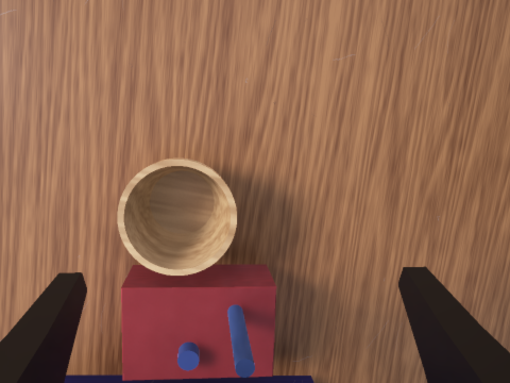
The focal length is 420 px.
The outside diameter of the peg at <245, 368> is 0.7 centimetres.
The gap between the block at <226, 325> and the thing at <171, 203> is 0.9 centimetres.
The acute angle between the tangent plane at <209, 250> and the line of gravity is 4°.
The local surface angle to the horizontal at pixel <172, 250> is 80°.
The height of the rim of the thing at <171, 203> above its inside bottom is 3.9 centimetres.
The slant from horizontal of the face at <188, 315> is 0°.
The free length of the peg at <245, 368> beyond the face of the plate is 4.7 centimetres.
